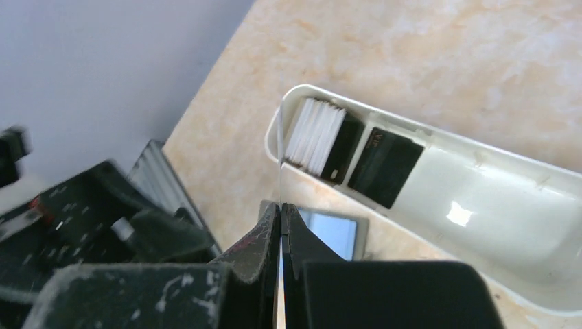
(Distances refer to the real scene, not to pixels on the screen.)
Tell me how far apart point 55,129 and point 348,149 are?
53.6cm

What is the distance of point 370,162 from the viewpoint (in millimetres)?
379

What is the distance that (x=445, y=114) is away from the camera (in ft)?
1.131

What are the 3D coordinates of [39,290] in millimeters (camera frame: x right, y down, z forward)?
(-148, 73, 173)

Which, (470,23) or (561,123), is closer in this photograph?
(561,123)

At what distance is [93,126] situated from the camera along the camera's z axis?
0.581m

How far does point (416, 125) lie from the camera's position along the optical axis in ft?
1.101

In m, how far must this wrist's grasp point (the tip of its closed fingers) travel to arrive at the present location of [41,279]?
0.161

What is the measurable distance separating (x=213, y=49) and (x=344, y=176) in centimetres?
42.0

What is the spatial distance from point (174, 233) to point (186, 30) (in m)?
0.480

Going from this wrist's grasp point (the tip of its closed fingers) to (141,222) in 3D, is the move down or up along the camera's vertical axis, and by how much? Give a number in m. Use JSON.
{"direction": "down", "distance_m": 0.024}

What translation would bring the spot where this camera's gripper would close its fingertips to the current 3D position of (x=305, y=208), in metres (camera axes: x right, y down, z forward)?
(0.025, 0.039, 0.279)

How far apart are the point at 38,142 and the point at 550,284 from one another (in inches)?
30.23

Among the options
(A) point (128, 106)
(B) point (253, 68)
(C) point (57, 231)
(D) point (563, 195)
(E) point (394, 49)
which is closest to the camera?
(C) point (57, 231)

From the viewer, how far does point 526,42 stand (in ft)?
1.025

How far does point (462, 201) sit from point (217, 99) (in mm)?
453

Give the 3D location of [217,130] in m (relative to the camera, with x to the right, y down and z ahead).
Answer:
(-0.139, -0.068, 0.564)

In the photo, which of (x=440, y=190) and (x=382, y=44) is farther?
(x=382, y=44)

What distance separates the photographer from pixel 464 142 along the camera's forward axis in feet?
1.001

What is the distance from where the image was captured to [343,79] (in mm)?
431

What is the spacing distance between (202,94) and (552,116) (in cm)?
55.5

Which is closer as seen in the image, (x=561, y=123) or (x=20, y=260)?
(x=20, y=260)

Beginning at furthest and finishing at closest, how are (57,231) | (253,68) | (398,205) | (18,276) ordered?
(253,68)
(398,205)
(57,231)
(18,276)

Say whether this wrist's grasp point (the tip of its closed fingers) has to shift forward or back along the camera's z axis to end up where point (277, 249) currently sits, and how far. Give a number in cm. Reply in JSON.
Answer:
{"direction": "back", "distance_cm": 5.5}

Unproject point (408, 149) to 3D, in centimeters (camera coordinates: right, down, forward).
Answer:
(14.2, -2.1, 35.7)

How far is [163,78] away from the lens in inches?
23.77

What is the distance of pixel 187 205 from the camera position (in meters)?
0.572
